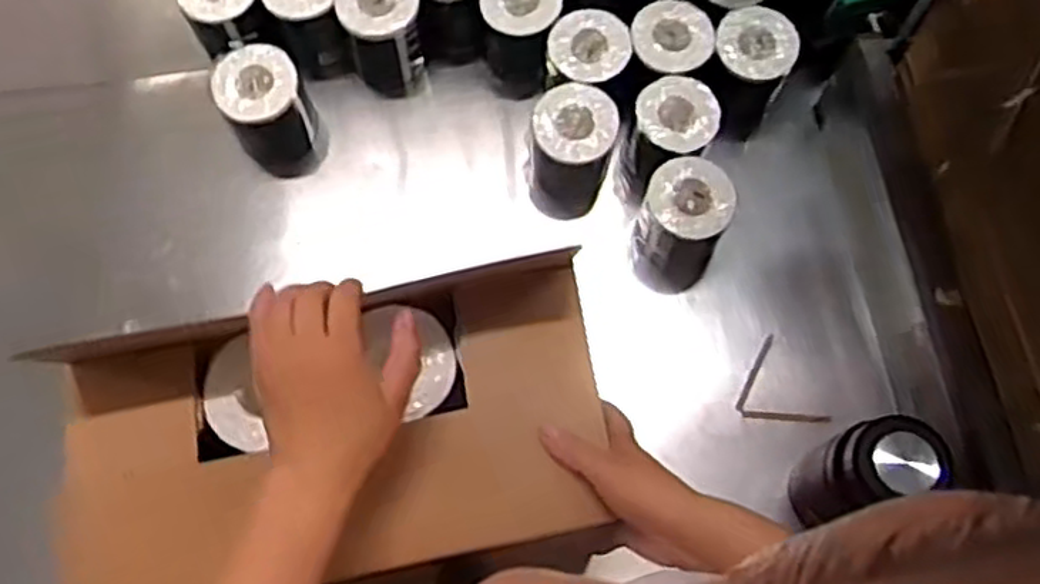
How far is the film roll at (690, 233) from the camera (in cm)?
107.6
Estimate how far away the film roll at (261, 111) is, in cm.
105.9
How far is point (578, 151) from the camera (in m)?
1.029
